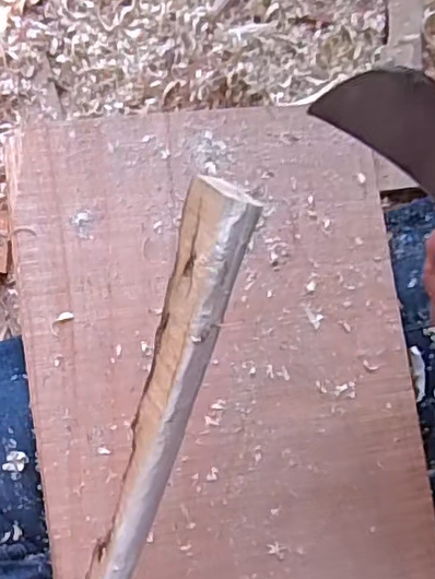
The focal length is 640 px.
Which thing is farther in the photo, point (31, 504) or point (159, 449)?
point (31, 504)

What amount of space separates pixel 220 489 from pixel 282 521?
0.037 metres

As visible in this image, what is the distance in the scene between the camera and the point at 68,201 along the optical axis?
1.030 feet

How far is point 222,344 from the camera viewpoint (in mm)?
324

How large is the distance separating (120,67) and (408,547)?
0.387 m

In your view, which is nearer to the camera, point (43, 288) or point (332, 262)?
point (43, 288)

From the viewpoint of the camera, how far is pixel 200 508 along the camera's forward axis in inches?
11.96

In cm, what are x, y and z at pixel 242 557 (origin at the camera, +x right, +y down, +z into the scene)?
(1.2, 13.3, 30.5)

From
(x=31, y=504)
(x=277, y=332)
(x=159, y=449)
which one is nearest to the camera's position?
(x=159, y=449)

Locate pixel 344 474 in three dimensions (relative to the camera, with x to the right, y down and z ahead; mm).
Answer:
(65, 97, 331)

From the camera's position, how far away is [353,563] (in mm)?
324

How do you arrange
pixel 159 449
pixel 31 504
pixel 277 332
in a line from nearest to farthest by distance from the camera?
pixel 159 449
pixel 31 504
pixel 277 332

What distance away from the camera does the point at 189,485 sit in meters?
0.305

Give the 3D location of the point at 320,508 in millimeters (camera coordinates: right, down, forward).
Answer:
(53, 113, 324)

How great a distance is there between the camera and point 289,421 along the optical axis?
0.327m

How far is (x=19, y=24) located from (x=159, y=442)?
0.405 m

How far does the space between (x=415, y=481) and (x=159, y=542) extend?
14.3cm

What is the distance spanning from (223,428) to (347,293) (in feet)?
0.330

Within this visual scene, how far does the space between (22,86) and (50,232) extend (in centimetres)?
23.2

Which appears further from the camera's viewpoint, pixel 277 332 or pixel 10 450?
pixel 277 332

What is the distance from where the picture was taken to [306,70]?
510 millimetres

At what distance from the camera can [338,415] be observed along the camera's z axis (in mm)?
337

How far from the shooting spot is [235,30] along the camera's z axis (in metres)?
0.504
